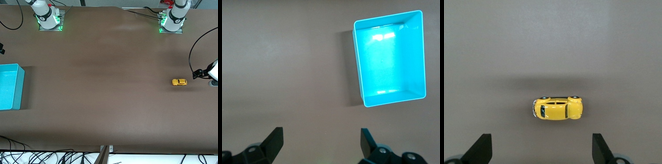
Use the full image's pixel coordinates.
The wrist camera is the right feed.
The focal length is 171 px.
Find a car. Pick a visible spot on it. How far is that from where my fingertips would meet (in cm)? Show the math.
Where the fingertips would meet: pixel (542, 136), depth ≈ 16.4 cm
Car: pixel (557, 108), depth ≈ 35.5 cm
Ahead = object depth − fingertip depth = 35.5 − 16.4 = 19.1 cm
Right of the fingertips ≈ 1.8 cm
Down from the fingertips ≈ 1.4 cm
Straight-line distance = √(ahead² + right² + down²) = √(19.1² + 1.8² + 1.4²) = 19.2 cm
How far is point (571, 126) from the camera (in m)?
0.393
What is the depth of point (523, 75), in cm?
37.8
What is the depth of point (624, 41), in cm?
36.6
